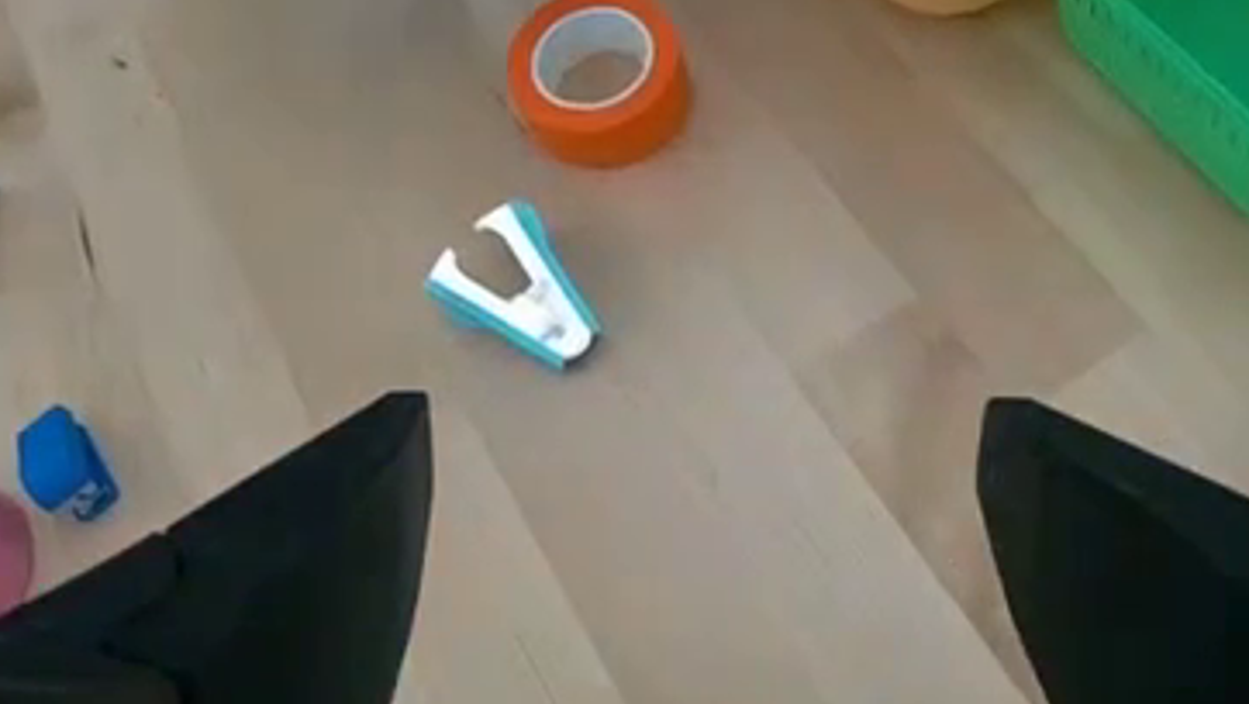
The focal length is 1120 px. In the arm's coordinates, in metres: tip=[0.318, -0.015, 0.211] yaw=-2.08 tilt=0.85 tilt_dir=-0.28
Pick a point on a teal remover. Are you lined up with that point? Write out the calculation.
Teal remover: at (519, 288)
Going straight down, the gripper lands at: (853, 685)
Offset right in the picture ≈ -0.100 m
Offset up in the picture ≈ 0.128 m
Picture right, in the arm's axes = (cos(yaw), sin(yaw)) = (cos(-2.08), sin(-2.08)) = (-0.487, -0.873)
Picture up, in the arm's axes = (-sin(yaw), cos(yaw)) = (0.873, -0.487)
Move = offset right * picture right + offset up * picture up = -0.100 * (-0.487, -0.873) + 0.128 * (0.873, -0.487) = (0.160, 0.025) m
New position = tip + move = (0.318, -0.015) + (0.160, 0.025) = (0.478, 0.010) m
Distance to move = sqrt(0.160^2 + 0.025^2) = 0.162 m
Lined up (within 0.02 m)? 0.162 >= 0.02, so no
